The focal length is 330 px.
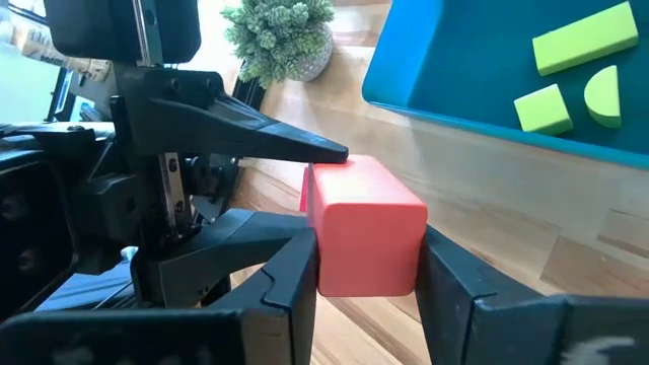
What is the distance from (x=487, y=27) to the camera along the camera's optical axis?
31.5 centimetres

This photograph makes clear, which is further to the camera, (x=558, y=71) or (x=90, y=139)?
(x=558, y=71)

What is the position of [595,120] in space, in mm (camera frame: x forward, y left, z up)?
(248, -202, 48)

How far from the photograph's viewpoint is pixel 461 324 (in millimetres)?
67

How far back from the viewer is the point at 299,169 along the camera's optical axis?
1.527 ft

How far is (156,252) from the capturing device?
0.15m

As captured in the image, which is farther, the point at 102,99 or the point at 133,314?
the point at 102,99

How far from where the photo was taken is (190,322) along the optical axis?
3.5 cm

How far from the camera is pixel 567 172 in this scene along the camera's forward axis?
25.5cm

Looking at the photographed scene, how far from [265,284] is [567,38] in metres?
0.30

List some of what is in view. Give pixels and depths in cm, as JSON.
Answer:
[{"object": "red block", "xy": [365, 228], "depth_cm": 9.0}]

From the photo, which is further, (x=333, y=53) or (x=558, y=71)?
(x=333, y=53)

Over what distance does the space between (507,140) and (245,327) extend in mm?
302

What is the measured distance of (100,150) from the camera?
5.52 inches

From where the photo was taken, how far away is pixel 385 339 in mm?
333

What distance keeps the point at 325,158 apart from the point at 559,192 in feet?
0.72

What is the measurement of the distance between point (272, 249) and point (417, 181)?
21.5cm

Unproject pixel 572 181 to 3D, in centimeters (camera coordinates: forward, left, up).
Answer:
(25.3, -18.7, 0.1)
